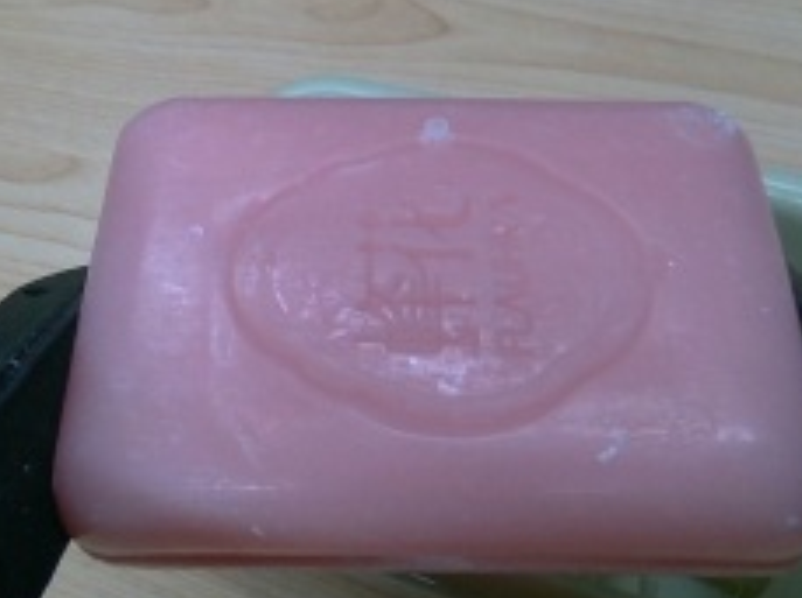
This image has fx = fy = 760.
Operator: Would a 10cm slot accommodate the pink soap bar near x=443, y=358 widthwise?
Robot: yes
